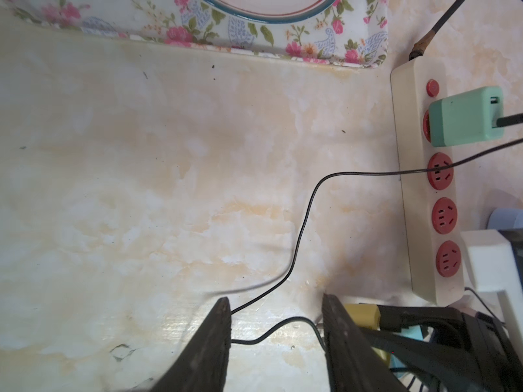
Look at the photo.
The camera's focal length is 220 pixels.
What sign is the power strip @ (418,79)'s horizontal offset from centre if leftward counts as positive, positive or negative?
negative

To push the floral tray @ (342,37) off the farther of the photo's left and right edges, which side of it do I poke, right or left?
right

